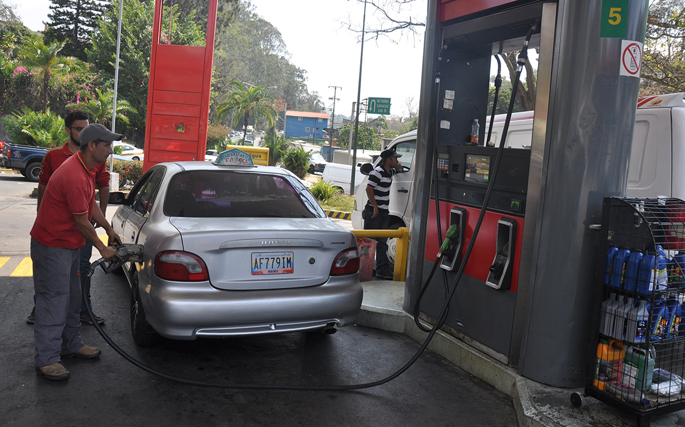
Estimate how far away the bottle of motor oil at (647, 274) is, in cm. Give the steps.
Endpoints: (649, 253), (644, 294)
Actual span ≈ 23.5 cm
Apparent span = √((649 − 644)² + (294 − 253)²) = 41 px
Focal length ≈ 550 px
Depth = focal length × actual span ÷ apparent span = 550 × 23.5 ÷ 41 = 315.2 cm
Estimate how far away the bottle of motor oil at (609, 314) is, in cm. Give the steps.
Endpoints: (611, 292), (605, 335)
Actual span ≈ 26.5 cm
Apparent span = √((611 − 605)² + (335 − 292)²) = 43 px
Depth = focal length × actual span ÷ apparent span = 550 × 26.5 ÷ 43 = 339.0 cm
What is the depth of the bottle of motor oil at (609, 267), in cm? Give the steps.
Endpoints: (613, 246), (604, 283)
Actual span ≈ 23.7 cm
Apparent span = √((613 − 604)² + (283 − 246)²) = 38 px
Depth = focal length × actual span ÷ apparent span = 550 × 23.7 ÷ 38 = 343.0 cm
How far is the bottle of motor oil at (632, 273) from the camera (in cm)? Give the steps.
Endpoints: (636, 251), (629, 290)
Actual span ≈ 23.6 cm
Apparent span = √((636 − 629)² + (290 − 251)²) = 40 px
Depth = focal length × actual span ÷ apparent span = 550 × 23.6 ÷ 40 = 324.5 cm
